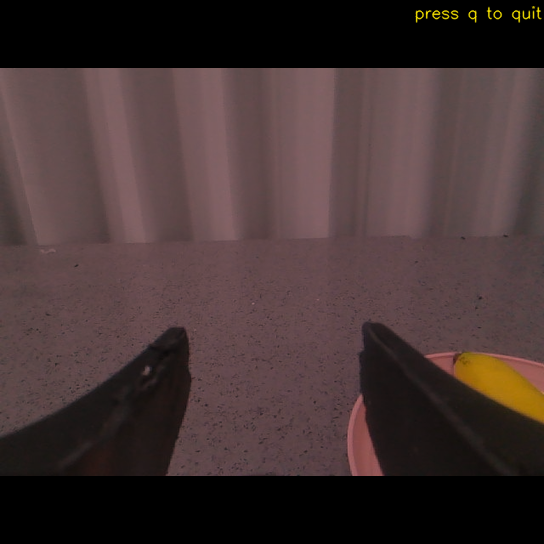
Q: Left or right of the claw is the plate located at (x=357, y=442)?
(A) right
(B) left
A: A
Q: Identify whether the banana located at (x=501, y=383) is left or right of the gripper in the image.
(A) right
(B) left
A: A
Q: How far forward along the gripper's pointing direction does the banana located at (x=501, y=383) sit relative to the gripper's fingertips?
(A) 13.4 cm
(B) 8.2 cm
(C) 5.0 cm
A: A
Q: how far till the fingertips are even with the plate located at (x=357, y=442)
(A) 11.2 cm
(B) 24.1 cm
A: A
